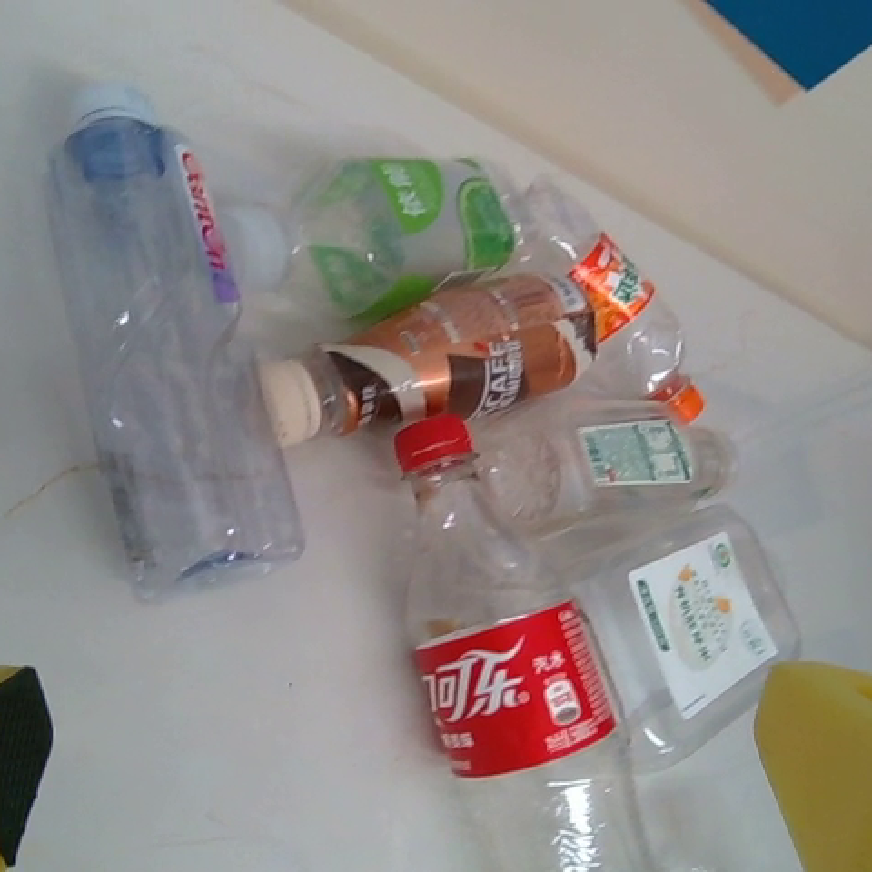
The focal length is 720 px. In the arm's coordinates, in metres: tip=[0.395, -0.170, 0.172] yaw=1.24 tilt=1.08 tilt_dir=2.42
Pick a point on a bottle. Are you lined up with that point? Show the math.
Bottle: at (188, 449)
Going straight down, the gripper lands at: (95, 769)
Offset right in the picture ≈ 0.000 m
Offset up in the picture ≈ 0.084 m
Picture right, in the arm's axes = (cos(yaw), sin(yaw)) = (cos(1.24), sin(1.24)) = (0.325, 0.946)
Picture up, in the arm's axes = (-sin(yaw), cos(yaw)) = (-0.946, 0.325)
Move = offset right × picture right + offset up × picture up = 0.000 × (0.325, 0.946) + 0.084 × (-0.946, 0.325) = (-0.079, 0.027) m
Goal = tip + move = (0.395, -0.170) + (-0.079, 0.027) = (0.316, -0.143) m
Distance to move = √((-0.079)² + 0.027²) = 0.083 m
Lined up (within 0.02 m)? 0.083 ≥ 0.02, so no
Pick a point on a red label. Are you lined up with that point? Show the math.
Red label: at (518, 698)
Going straight down, the gripper lands at: (95, 769)
Offset right in the picture ≈ 0.116 m
Offset up in the picture ≈ 0.022 m
Picture right, in the arm's axes = (cos(yaw), sin(yaw)) = (cos(1.24), sin(1.24)) = (0.325, 0.946)
Picture up, in the arm's axes = (-sin(yaw), cos(yaw)) = (-0.946, 0.325)
Move = offset right × picture right + offset up × picture up = 0.116 × (0.325, 0.946) + 0.022 × (-0.946, 0.325) = (0.017, 0.117) m
Goal = tip + move = (0.395, -0.170) + (0.017, 0.117) = (0.412, -0.053) m
Distance to move = √(0.017² + 0.117²) = 0.118 m
Lined up (within 0.02 m)? 0.118 ≥ 0.02, so no
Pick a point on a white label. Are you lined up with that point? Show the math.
White label: at (711, 640)
Going straight down, the gripper lands at: (95, 769)
Offset right in the picture ≈ 0.234 m
Offset up in the picture ≈ 0.056 m
Picture right, in the arm's axes = (cos(yaw), sin(yaw)) = (cos(1.24), sin(1.24)) = (0.325, 0.946)
Picture up, in the arm's axes = (-sin(yaw), cos(yaw)) = (-0.946, 0.325)
Move = offset right × picture right + offset up × picture up = 0.234 × (0.325, 0.946) + 0.056 × (-0.946, 0.325) = (0.023, 0.240) m
Goal = tip + move = (0.395, -0.170) + (0.023, 0.240) = (0.418, 0.070) m
Distance to move = √(0.023² + 0.240²) = 0.241 m
Lined up (within 0.02 m)? 0.241 ≥ 0.02, so no
